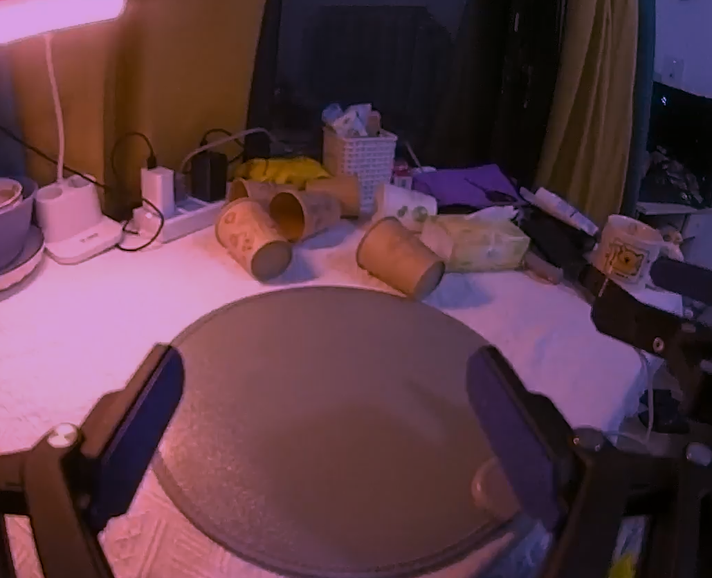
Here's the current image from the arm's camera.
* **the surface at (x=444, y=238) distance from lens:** 20.3 in.
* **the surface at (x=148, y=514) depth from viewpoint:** 8.2 in.
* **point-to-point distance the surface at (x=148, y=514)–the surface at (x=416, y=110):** 42.7 in.
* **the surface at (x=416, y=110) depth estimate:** 41.6 in.
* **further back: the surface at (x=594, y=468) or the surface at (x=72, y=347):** The surface at (x=72, y=347).
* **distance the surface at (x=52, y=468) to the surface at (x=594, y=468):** 4.3 in.
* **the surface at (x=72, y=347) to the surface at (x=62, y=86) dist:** 12.2 in.
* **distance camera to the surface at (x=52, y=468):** 2.5 in.
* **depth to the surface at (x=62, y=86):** 14.4 in.
